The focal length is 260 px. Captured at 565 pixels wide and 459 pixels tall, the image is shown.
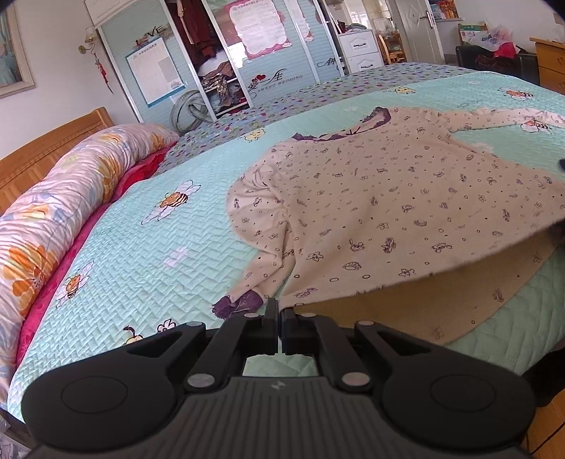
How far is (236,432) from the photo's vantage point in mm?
43

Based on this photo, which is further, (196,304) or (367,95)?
(367,95)

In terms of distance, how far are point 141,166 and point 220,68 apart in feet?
5.622

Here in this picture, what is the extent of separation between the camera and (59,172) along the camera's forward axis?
0.682 meters

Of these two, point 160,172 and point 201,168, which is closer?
point 201,168

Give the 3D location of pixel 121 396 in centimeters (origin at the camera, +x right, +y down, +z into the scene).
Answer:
(-3.8, 3.8, 4.7)

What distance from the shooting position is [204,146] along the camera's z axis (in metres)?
1.042

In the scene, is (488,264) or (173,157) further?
(173,157)

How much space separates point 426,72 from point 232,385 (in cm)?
147.4

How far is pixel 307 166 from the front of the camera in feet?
1.562

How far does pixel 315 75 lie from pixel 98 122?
1.878m

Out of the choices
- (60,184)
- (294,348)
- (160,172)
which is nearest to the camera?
(294,348)

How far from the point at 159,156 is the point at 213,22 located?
1578 millimetres

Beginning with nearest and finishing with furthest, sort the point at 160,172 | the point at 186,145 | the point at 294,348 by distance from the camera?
1. the point at 294,348
2. the point at 160,172
3. the point at 186,145

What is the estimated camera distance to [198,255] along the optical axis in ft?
1.282

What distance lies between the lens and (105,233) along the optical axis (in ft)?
2.063

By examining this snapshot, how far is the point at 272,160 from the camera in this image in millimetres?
550

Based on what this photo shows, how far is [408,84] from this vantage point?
2.666 feet

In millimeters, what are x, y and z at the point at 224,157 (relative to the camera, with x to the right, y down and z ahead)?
(-161, -250, 757)

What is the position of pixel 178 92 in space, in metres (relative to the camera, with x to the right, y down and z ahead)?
(-0.930, -1.378, 2.047)

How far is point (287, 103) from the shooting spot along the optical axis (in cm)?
113.7

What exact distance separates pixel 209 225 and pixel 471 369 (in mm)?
441

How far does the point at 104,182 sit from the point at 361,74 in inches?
56.90
